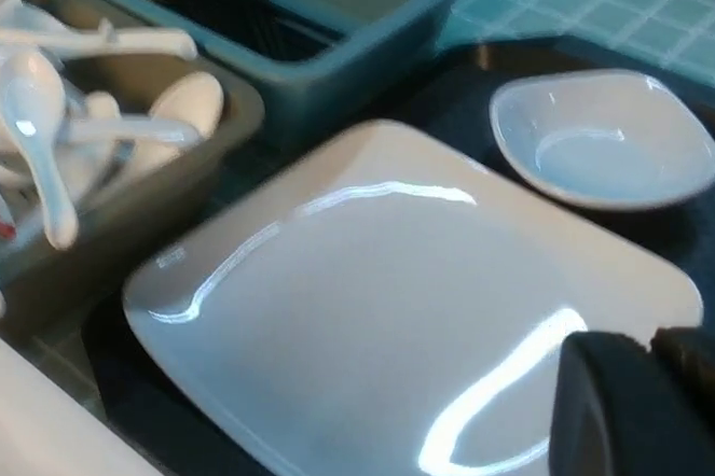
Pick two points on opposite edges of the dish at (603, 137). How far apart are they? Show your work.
Physical size ≈ 13.0 cm
Edges: (502, 151), (706, 131)
Apparent size = sqrt((706 - 502)^2 + (151 - 131)^2) = 205 px
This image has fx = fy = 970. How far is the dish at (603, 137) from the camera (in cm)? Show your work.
Distance = focal length * physical size / apparent size = 970 * 13.0 / 205 = 61.5 cm
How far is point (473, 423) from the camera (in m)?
0.470
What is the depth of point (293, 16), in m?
0.768
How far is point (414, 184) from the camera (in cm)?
60.2
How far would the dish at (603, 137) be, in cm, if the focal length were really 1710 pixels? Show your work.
Distance = focal length * physical size / apparent size = 1710 * 13.0 / 205 = 108.4 cm
